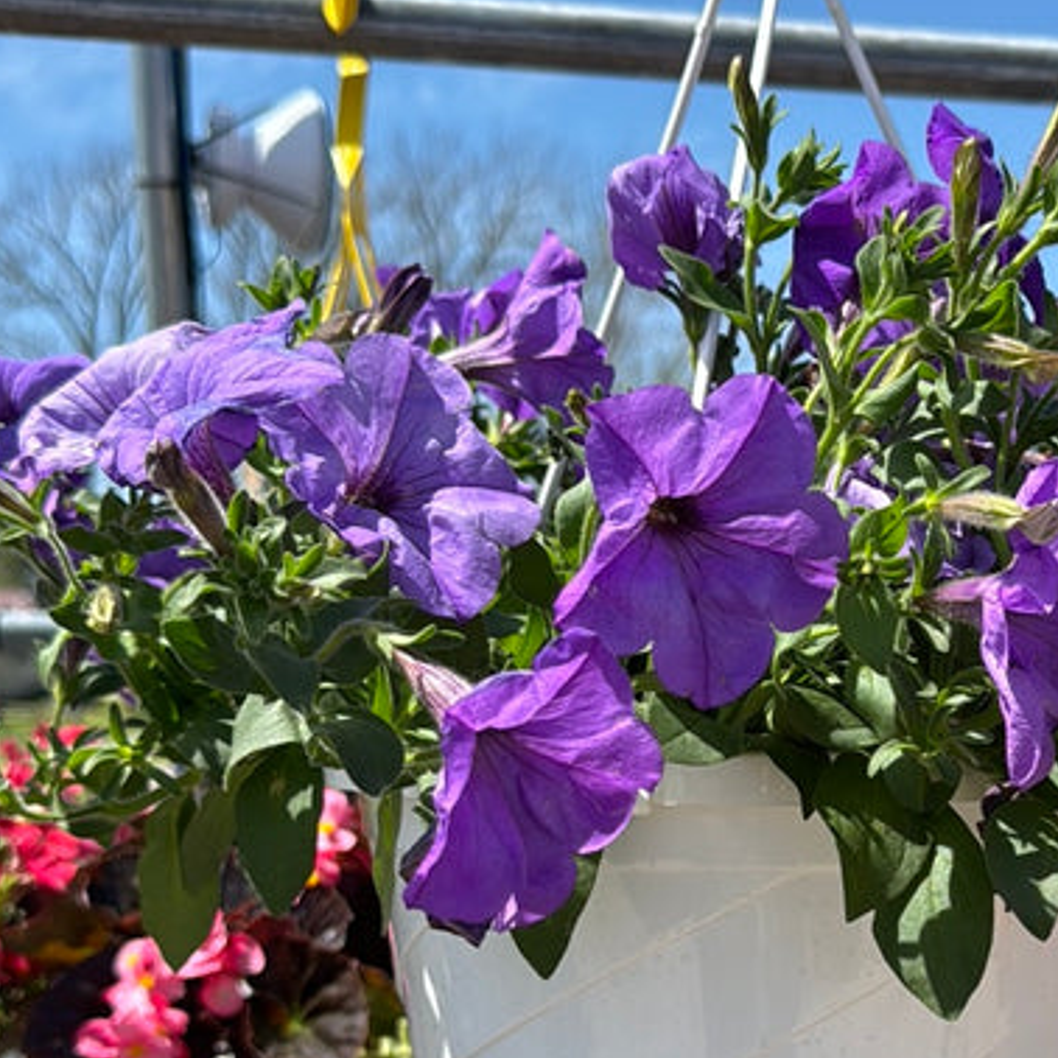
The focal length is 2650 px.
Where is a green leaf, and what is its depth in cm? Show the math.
Position in the image: (941, 922)
Edges: (930, 1009), (958, 818)
Apparent span = √((958 − 930)² + (1009 − 818)²) = 193 px
True span ≈ 5.8 cm
Depth = focal length × true span ÷ apparent span = 2650 × 5.8 ÷ 193 = 79.6 cm
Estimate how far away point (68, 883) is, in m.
1.189
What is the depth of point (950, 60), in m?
1.270
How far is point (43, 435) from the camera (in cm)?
82.4
